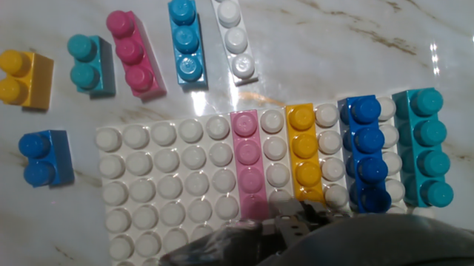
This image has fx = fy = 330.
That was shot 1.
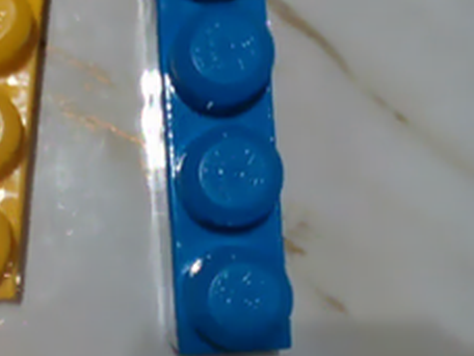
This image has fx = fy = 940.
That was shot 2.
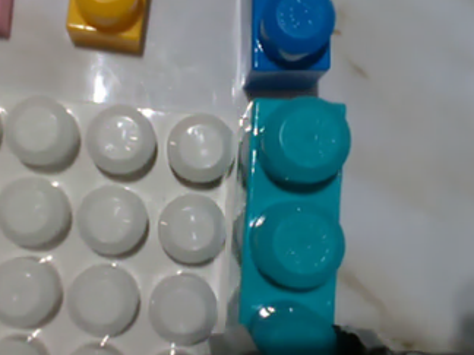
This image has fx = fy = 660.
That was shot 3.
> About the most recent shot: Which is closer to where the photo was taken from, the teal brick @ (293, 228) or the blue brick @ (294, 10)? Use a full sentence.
Of the blue brick @ (294, 10) and the teal brick @ (293, 228), the one nearer the lens is the teal brick.
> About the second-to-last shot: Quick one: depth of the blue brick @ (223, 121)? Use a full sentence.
The distance between the lens and the blue brick @ (223, 121) is 260mm.
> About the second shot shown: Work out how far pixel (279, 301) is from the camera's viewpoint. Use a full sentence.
The camera's distance to pixel (279, 301) comes out to 244mm.
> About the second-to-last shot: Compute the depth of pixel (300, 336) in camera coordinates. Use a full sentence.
The photo places pixel (300, 336) at a depth of 300mm.
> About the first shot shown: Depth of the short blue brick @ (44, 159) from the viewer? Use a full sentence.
The short blue brick @ (44, 159) sits 382mm from the camera.
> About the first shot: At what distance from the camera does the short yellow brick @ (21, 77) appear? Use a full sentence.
Measured from the camera, the short yellow brick @ (21, 77) is 386mm away.
